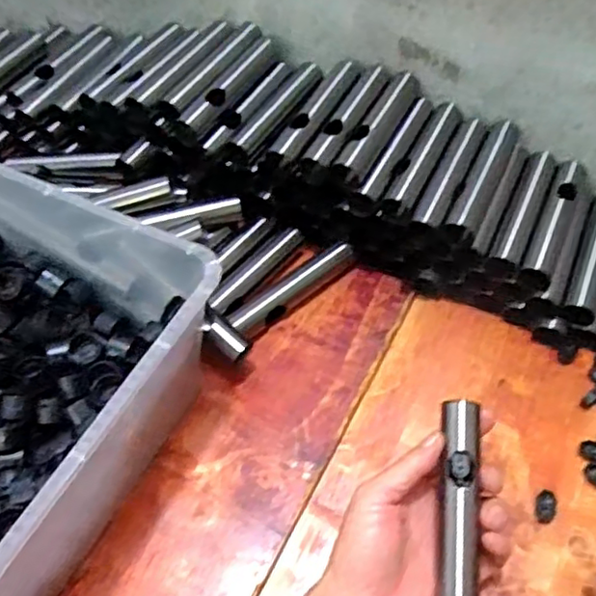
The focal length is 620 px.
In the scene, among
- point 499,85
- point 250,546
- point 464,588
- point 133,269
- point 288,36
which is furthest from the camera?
point 288,36

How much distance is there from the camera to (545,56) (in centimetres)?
49.3

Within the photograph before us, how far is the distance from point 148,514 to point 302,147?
0.307 m

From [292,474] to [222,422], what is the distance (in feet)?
0.226

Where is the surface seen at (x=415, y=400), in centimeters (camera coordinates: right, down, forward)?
(9.4, 8.2, 49.9)

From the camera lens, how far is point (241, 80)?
1.874 ft

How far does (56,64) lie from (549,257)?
516 mm

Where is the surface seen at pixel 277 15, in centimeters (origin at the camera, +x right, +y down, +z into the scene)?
(-1.9, -26.3, 58.3)

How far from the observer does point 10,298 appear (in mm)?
486

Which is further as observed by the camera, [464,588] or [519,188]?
[519,188]

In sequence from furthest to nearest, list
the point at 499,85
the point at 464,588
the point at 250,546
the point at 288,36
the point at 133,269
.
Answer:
the point at 288,36 → the point at 499,85 → the point at 133,269 → the point at 250,546 → the point at 464,588

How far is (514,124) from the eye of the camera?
1.804ft

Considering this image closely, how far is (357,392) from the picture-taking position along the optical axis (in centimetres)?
50.4

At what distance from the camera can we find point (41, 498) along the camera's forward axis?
0.311 m

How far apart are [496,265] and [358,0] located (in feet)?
0.839

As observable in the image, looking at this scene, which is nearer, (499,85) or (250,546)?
(250,546)

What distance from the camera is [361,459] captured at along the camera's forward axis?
0.468 m

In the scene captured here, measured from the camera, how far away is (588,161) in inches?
21.48

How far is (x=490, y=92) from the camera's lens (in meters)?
0.541

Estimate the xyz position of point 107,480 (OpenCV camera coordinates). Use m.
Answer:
(-0.119, 0.114, 0.390)

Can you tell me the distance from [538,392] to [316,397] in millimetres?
177

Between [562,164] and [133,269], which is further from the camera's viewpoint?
[562,164]

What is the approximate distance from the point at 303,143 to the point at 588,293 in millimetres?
260
